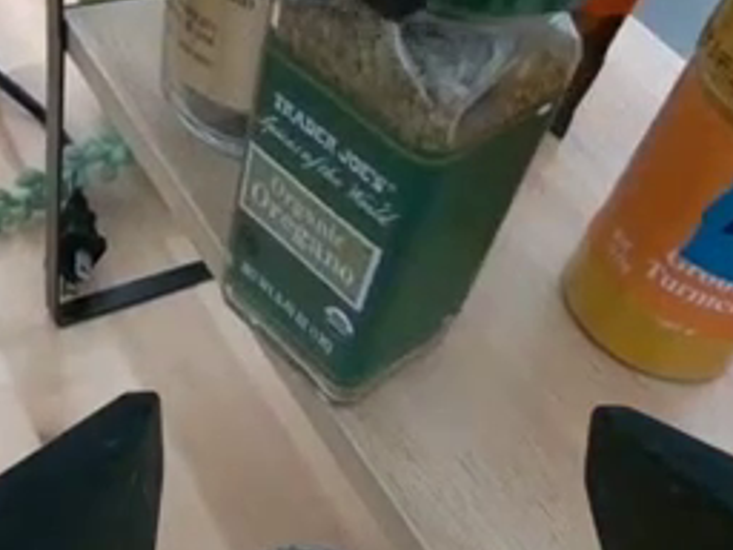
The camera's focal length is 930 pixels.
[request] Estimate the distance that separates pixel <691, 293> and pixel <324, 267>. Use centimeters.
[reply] 8.5 cm
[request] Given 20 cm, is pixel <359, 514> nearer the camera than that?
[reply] no
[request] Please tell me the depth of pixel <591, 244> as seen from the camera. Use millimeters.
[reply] 228 mm
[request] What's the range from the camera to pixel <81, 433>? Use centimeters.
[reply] 9.1 cm
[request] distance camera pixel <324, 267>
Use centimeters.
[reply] 17.5 cm
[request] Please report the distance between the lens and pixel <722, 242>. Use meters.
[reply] 0.197 m
